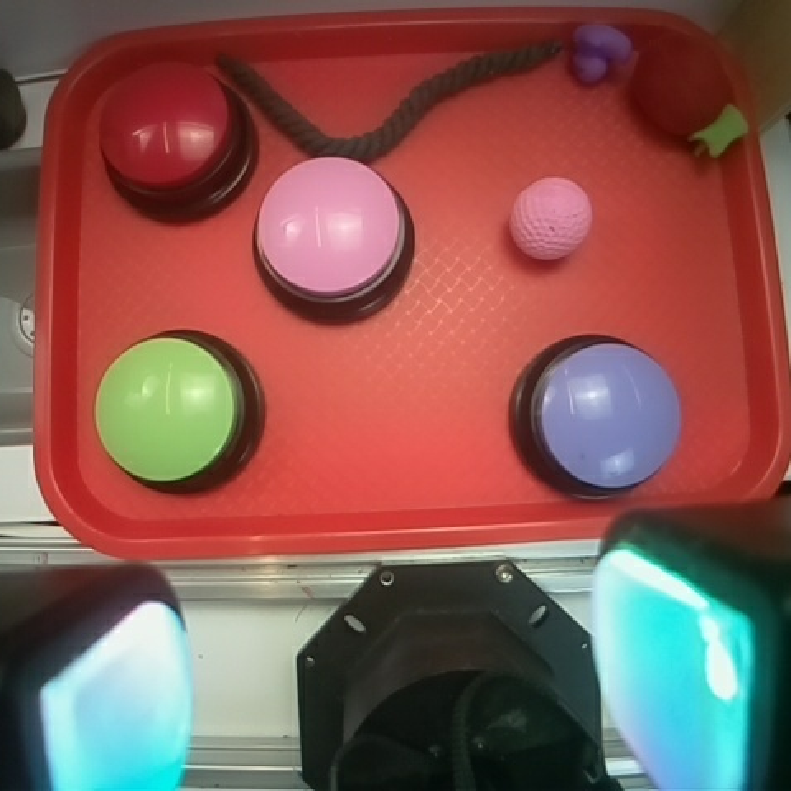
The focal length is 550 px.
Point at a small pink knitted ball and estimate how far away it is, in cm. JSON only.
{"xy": [551, 219], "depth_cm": 29.8}
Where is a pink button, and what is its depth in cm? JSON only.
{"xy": [328, 229], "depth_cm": 28.5}
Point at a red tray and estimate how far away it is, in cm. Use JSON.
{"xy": [424, 480], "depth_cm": 31.0}
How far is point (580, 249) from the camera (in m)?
0.321
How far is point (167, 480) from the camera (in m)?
0.273
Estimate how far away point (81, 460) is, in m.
0.310
